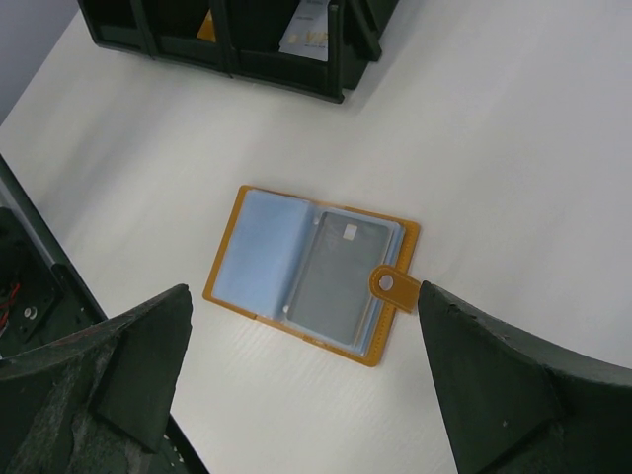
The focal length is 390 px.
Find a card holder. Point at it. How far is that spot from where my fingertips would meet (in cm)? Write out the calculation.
Where the fingertips would meet: at (306, 292), depth ≈ 14.9 cm
Card holder: at (297, 259), depth ≈ 29.4 cm
Ahead = object depth - fingertip depth = 29.4 - 14.9 = 14.5 cm
Right of the fingertips ≈ -1.0 cm
Down from the fingertips ≈ -0.6 cm
Distance = √(ahead² + right² + down²) = √(14.5² + (-1.0)² + (-0.6)²) = 14.5 cm
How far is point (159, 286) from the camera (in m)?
0.361
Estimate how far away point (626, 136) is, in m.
0.231
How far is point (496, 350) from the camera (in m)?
0.089
